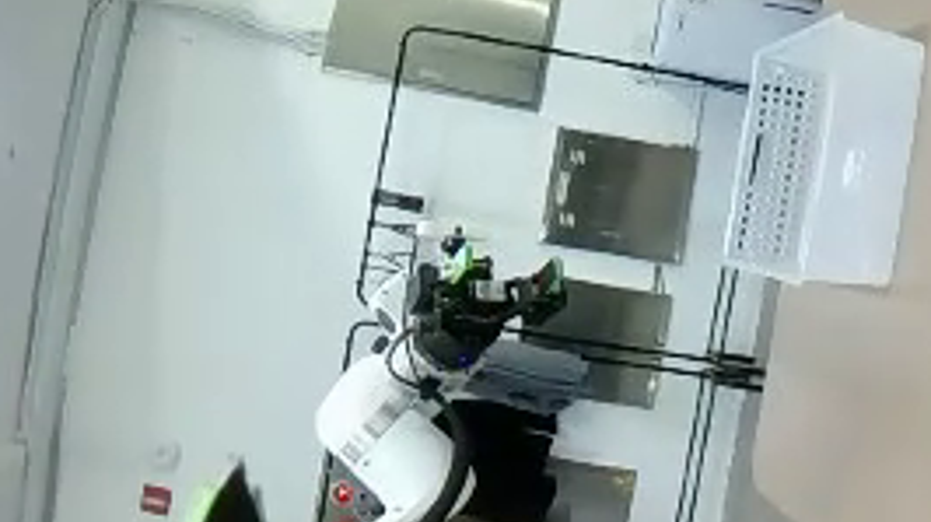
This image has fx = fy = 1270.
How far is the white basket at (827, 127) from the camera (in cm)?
95.0
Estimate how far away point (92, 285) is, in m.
4.039
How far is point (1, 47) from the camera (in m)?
3.175
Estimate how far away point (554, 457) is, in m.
4.213
